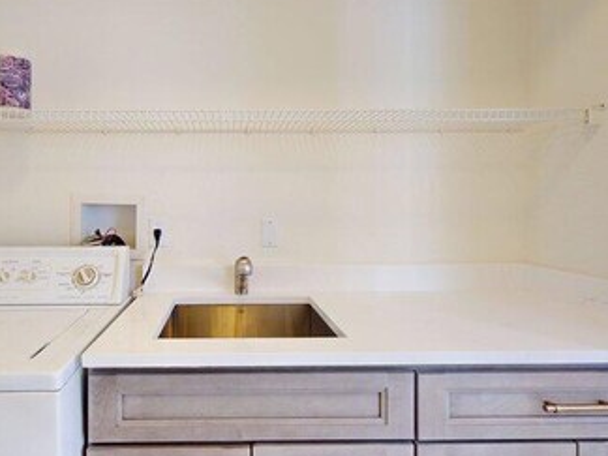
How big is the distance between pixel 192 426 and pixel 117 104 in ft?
3.66

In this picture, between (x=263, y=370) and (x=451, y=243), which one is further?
(x=451, y=243)

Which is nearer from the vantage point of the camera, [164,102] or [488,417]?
[488,417]

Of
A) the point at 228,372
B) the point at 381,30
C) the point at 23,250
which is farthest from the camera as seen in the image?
the point at 381,30

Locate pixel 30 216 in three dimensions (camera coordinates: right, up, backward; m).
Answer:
(-0.96, 0.04, -1.57)

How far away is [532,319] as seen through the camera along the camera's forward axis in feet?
4.57

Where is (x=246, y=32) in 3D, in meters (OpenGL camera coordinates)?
(-0.21, 0.69, -1.66)

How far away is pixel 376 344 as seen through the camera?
1106mm

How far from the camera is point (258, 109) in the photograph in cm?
164

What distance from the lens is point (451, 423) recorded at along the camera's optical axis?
111cm

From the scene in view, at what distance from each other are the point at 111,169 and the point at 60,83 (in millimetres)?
352

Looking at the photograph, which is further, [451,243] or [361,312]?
[451,243]

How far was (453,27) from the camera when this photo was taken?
5.86 ft

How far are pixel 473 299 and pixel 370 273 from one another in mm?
329

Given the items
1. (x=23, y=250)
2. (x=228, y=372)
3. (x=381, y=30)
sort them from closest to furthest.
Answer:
(x=228, y=372) < (x=23, y=250) < (x=381, y=30)

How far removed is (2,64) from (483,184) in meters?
1.64

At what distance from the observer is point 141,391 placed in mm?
997

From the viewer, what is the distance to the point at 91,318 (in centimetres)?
126

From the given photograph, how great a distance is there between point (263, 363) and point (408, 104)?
44.7 inches

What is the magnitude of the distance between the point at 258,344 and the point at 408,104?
3.56 ft

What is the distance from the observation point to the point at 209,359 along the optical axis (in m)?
0.99

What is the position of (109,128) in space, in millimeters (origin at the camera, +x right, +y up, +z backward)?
(-679, 347, -1578)

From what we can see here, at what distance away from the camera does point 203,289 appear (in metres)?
1.65
